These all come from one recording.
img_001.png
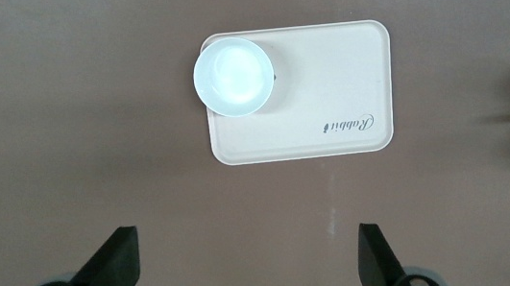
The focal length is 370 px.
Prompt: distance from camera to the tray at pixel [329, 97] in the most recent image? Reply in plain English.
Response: Its depth is about 24.3 in.

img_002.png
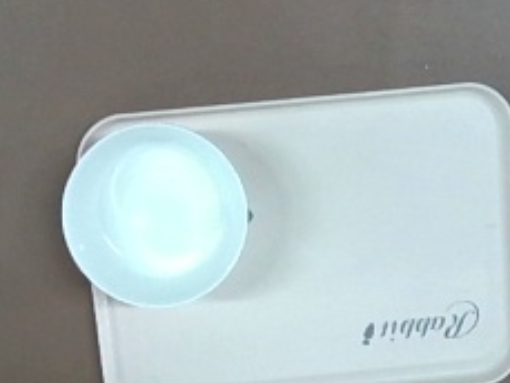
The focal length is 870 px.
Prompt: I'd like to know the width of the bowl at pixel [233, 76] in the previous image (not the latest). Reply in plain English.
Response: That'd be about 4.8 in.

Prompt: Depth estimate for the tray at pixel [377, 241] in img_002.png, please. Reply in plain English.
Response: Depth: 24.3 in.

